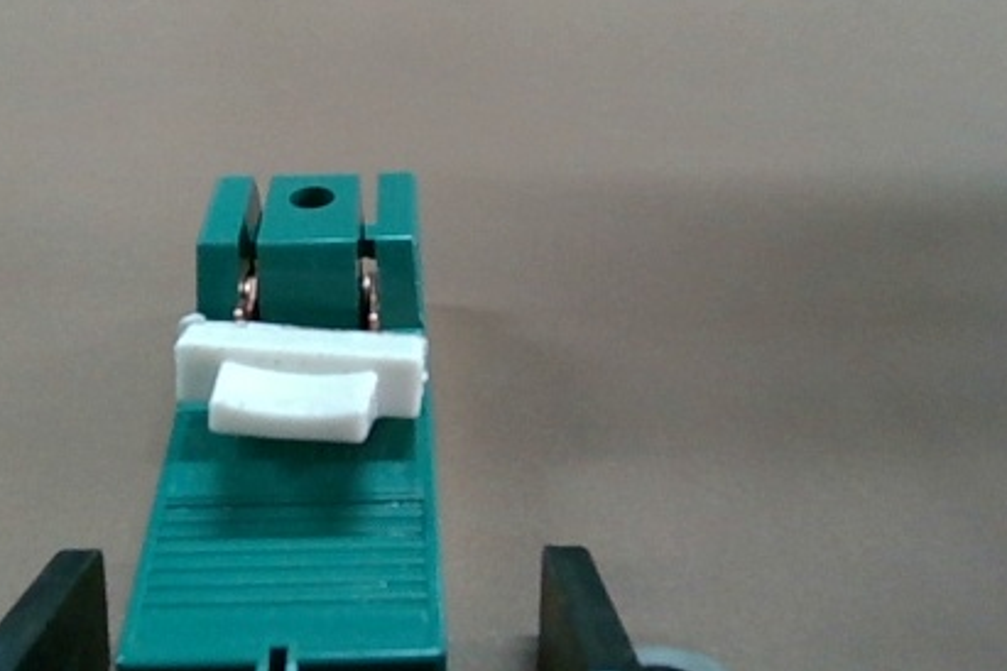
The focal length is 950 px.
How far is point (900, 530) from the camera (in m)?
0.173
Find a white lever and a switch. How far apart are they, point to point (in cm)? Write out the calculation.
White lever: at (300, 380), depth ≈ 14.1 cm
Switch: at (297, 520), depth ≈ 13.9 cm
Offset across the image ≈ 2.0 cm
Depth offset = 14.1 − 13.9 = 0.2 cm
Total distance = √(offset across the image² + depth offset²) = √(2.0² + 0.2²) = 2.0 cm
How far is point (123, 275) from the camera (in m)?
0.250
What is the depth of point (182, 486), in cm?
14.5
